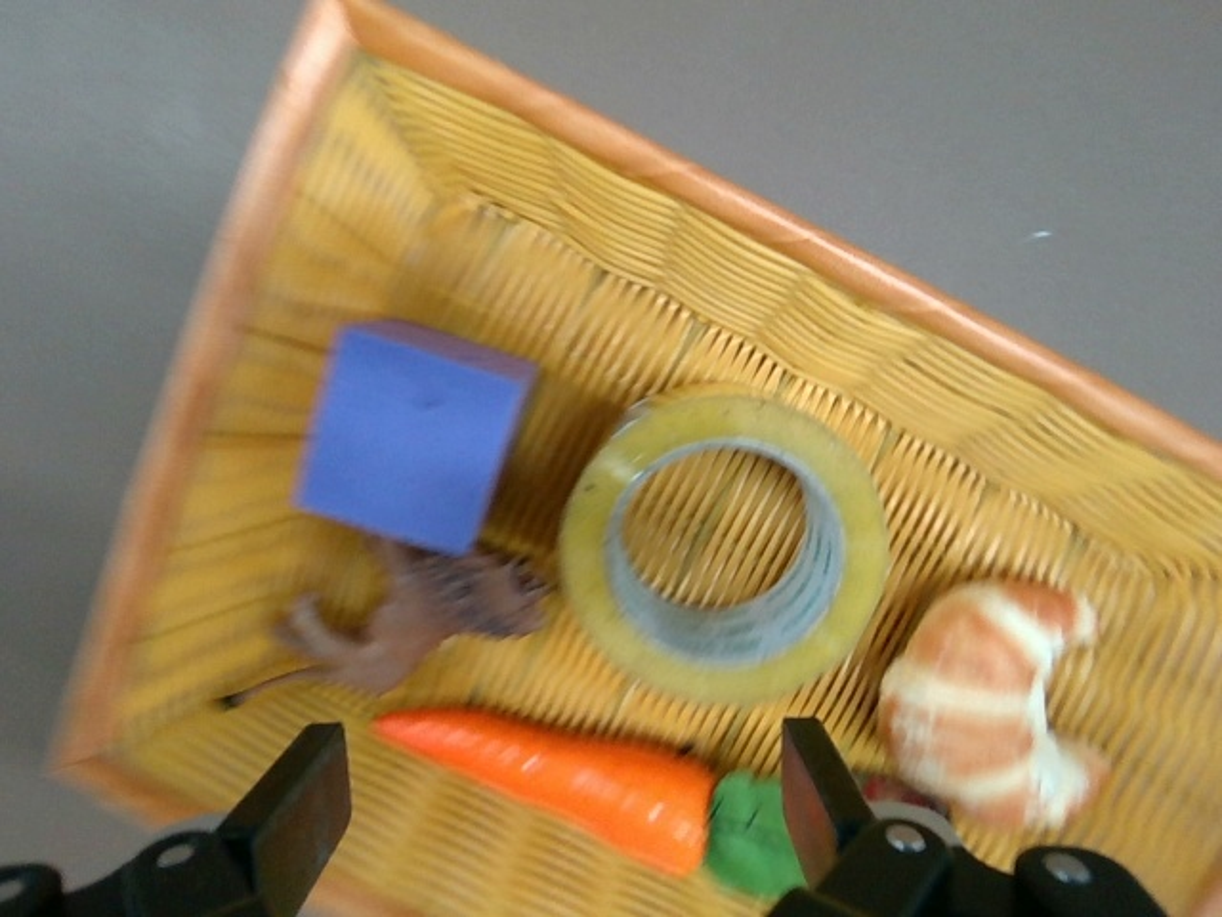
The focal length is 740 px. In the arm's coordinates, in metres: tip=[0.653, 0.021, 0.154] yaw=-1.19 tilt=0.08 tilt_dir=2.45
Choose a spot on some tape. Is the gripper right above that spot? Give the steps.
Tape: pixel (749, 650)
Where the gripper would land: (601, 592)
Offset right in the picture ≈ 0.051 m
Offset up in the picture ≈ -0.023 m
Picture right, in the arm's axes = (cos(yaw), sin(yaw)) = (cos(-1.19), sin(-1.19)) = (0.372, -0.928)
Picture up, in the arm's axes = (-sin(yaw), cos(yaw)) = (0.928, 0.372)
Move = offset right × picture right + offset up × picture up = 0.051 × (0.372, -0.928) + (-0.023) × (0.928, 0.372) = (-0.002, -0.056) m
Goal = tip + move = (0.653, 0.021) + (-0.002, -0.056) = (0.651, -0.035) m
Distance to move = √((-0.002)² + (-0.056)²) = 0.056 m
Lined up (within 0.02 m)? 0.056 ≥ 0.02, so no
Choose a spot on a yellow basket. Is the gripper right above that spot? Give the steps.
Yellow basket: pixel (422, 186)
Where the gripper would land: (601, 592)
Offset right in the picture ≈ -0.066 m
Offset up in the picture ≈ 0.144 m
Picture right, in the arm's axes = (cos(yaw), sin(yaw)) = (cos(-1.19), sin(-1.19)) = (0.372, -0.928)
Picture up, in the arm's axes = (-sin(yaw), cos(yaw)) = (0.928, 0.372)
Move = offset right × picture right + offset up × picture up = -0.066 × (0.372, -0.928) + 0.144 × (0.928, 0.372) = (0.109, 0.115) m
Goal = tip + move = (0.653, 0.021) + (0.109, 0.115) = (0.762, 0.136) m
Distance to move = √(0.109² + 0.115²) = 0.158 m
Lined up (within 0.02 m)? 0.158 ≥ 0.02, so no
